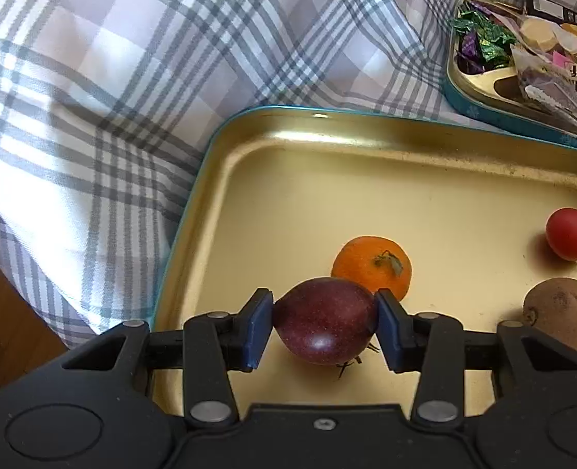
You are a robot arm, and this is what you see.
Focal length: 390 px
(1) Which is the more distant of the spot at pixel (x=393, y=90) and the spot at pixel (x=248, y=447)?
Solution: spot at pixel (x=393, y=90)
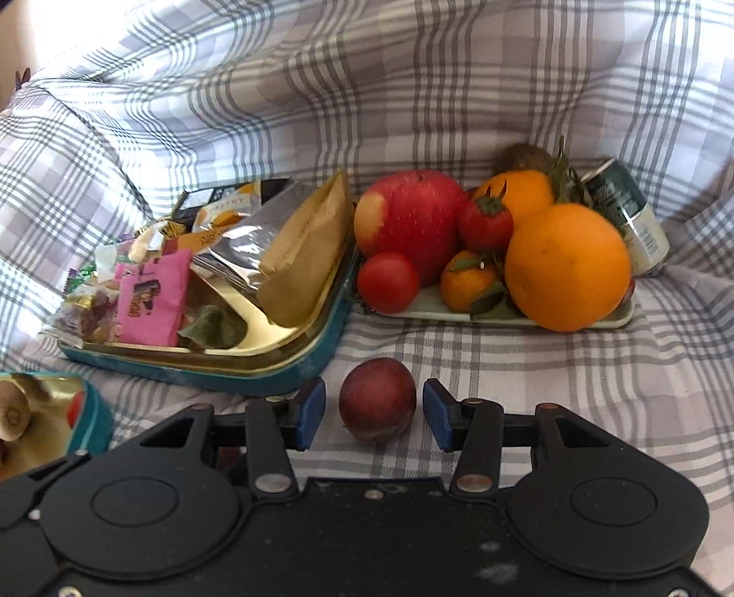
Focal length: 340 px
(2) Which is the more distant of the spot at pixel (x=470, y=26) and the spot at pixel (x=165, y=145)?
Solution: spot at pixel (x=165, y=145)
